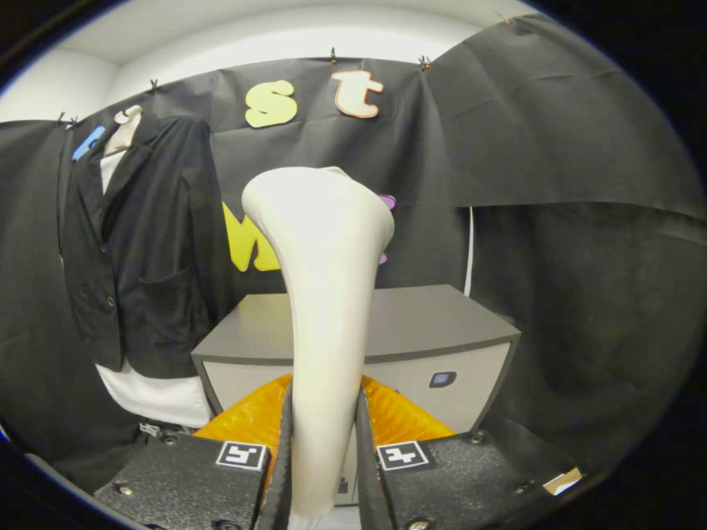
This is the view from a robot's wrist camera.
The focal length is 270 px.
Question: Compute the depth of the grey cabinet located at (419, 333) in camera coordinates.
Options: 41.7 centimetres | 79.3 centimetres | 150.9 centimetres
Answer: 41.7 centimetres

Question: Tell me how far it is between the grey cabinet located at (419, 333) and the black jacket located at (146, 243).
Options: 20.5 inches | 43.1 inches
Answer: 20.5 inches

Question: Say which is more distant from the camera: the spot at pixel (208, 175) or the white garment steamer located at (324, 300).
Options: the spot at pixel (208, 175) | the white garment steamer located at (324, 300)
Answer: the spot at pixel (208, 175)

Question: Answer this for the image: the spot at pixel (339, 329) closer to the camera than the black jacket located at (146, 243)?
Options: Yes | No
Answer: Yes

